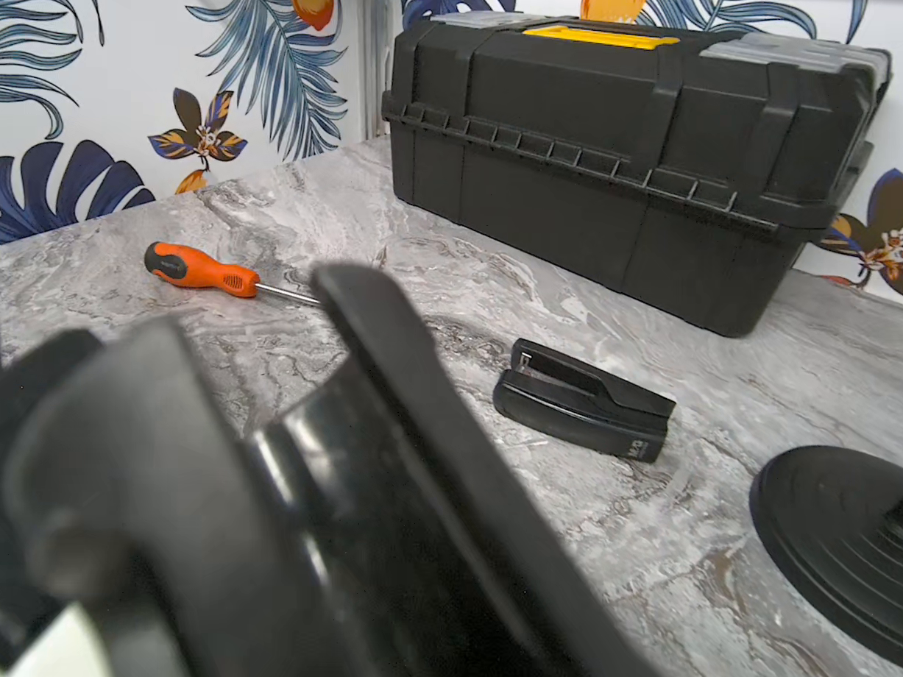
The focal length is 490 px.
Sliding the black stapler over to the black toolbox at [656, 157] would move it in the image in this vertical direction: up.
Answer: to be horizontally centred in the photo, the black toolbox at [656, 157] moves left.
